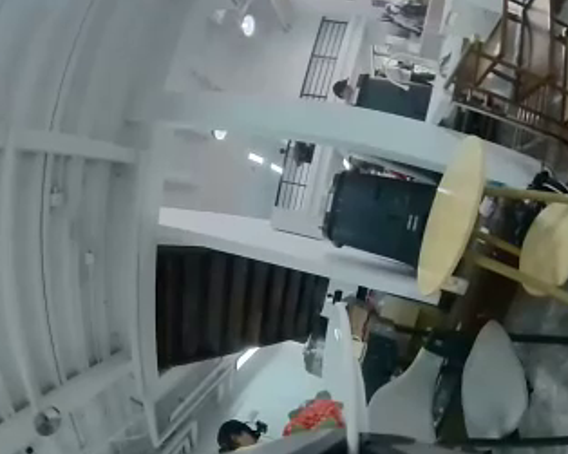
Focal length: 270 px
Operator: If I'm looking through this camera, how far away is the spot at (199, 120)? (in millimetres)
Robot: 1692 millimetres.
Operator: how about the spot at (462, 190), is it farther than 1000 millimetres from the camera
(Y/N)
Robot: N
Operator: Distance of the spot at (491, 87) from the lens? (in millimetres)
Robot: Its depth is about 922 millimetres.
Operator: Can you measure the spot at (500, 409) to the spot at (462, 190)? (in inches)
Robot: roughly 24.9 inches
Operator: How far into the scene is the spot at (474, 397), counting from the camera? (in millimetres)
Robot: Depth: 612 millimetres.
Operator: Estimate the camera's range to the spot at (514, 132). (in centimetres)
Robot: The camera is 120.9 centimetres from the spot at (514, 132).
